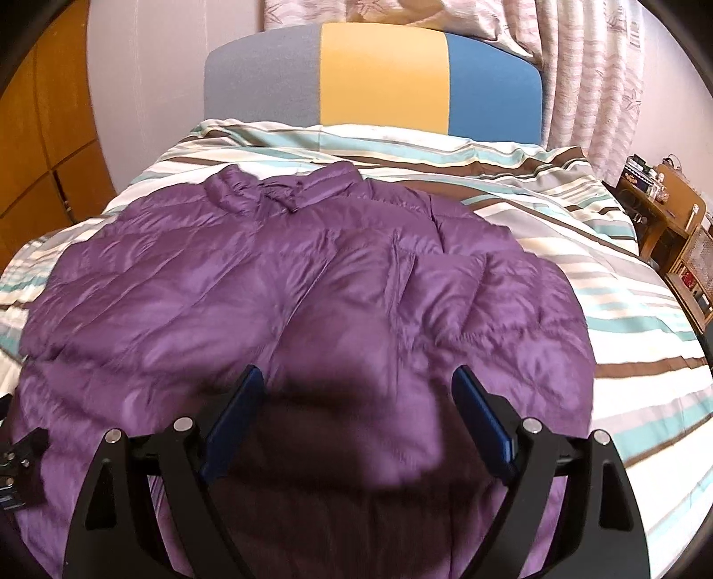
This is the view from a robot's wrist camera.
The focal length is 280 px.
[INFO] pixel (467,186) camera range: 11.7 inches
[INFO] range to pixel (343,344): 5.2 inches
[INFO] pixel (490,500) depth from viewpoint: 3.5 inches
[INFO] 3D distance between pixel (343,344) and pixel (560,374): 5.3 inches
